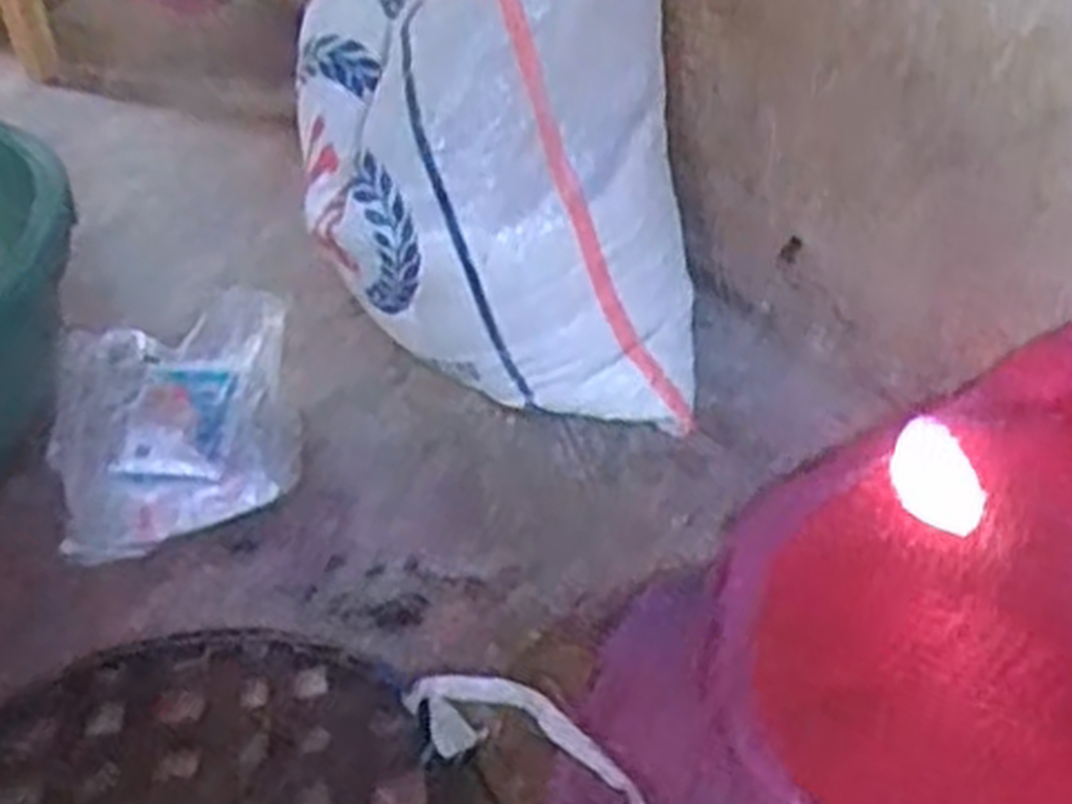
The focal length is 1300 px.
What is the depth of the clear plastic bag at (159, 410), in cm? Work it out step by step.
Edge pixels: (281, 299), (63, 555)
Physical size ≈ 24.5 cm
Size in the image = sqrt((281 - 63)^2 + (555 - 299)^2) = 336 px
Distance from the camera = focal length * physical size / size in the image = 1300 * 24.5 / 336 = 94.8 cm
